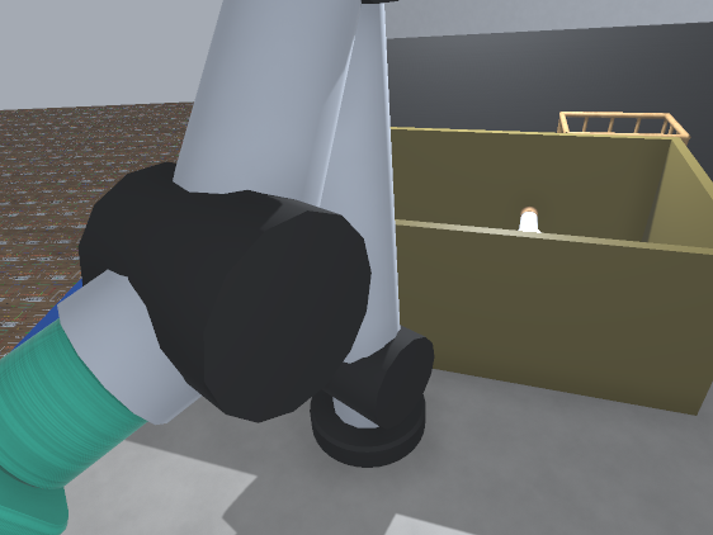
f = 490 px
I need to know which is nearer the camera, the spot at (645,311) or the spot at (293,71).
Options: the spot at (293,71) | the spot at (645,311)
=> the spot at (293,71)
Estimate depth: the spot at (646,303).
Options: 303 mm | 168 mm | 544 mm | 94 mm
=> 544 mm
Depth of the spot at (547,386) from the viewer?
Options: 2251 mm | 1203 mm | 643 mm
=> 643 mm
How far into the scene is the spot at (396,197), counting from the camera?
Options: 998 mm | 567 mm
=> 998 mm
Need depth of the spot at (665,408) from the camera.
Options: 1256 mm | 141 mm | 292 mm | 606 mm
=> 606 mm
